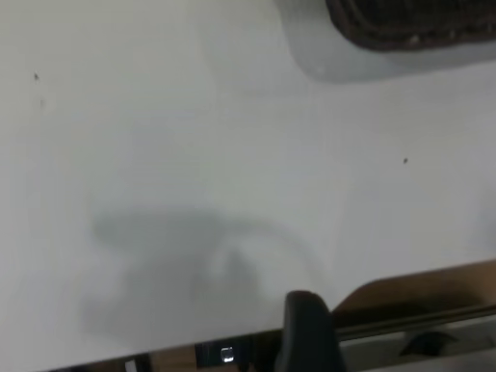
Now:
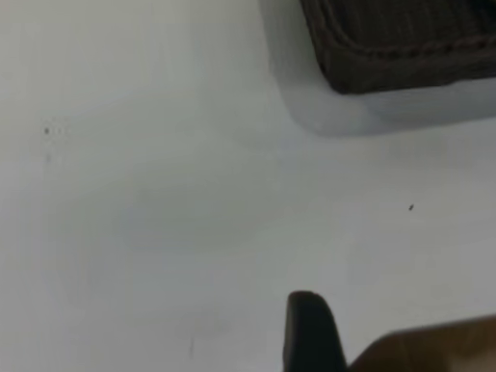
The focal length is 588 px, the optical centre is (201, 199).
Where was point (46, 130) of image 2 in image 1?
[36, 76]
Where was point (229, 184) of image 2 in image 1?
[229, 138]
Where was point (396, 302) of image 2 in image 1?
[380, 254]
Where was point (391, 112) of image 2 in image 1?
[398, 53]
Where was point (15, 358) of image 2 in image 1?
[37, 310]
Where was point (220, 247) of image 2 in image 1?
[219, 203]
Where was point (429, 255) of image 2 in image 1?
[415, 210]
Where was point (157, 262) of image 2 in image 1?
[160, 219]
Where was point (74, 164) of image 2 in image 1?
[72, 116]
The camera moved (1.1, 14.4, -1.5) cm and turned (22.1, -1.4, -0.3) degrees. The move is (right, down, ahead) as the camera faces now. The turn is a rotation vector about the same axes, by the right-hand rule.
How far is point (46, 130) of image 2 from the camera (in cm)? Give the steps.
Match in image 1: (36, 76)
Lens distortion: small
With the camera's turn undone = (36, 76) rotated by (-22.1, 1.4, 0.3) degrees = (52, 305)
Parallax in y = 305 - 130 = 175 px
Pixels from centre = 305 - 199 = 106 px
Depth = (focal length × move down - pixels from centre × move ahead) / parallax = (588 × 14.4 - 106 × (-1.5)) / 175 = (8467.2 - (-159)) / 175 = 8626.2 / 175 = 49.3 cm
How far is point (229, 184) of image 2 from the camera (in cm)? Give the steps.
Match in image 1: (229, 138)
Lens distortion: small
With the camera's turn undone = (229, 138) rotated by (-22.1, 1.4, 0.3) degrees = (245, 370)
Parallax in y = 370 - 184 = 186 px
Pixels from centre = 370 - 199 = 171 px
Depth = (focal length × move down - pixels from centre × move ahead) / parallax = (588 × 14.4 - 171 × (-1.5)) / 186 = (8467.2 - (-256.5)) / 186 = 8723.7 / 186 = 46.9 cm
